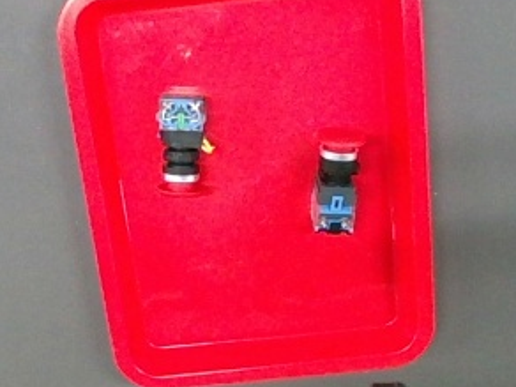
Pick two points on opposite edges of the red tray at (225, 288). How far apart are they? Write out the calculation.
Physical size ≈ 26.4 cm
Edges: (86, 193), (426, 152)
Size in pixels = √((426 − 86)² + (193 − 152)²) = 342 px
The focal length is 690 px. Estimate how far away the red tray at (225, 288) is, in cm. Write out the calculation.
Depth = focal length × physical size ÷ size in pixels = 690 × 26.4 ÷ 342 = 53.3 cm
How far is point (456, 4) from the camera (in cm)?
52.0
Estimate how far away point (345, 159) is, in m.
0.513
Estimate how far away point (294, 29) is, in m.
0.526
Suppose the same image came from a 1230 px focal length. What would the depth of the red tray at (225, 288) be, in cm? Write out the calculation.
Depth = focal length × physical size ÷ size in pixels = 1230 × 26.4 ÷ 342 = 94.9 cm
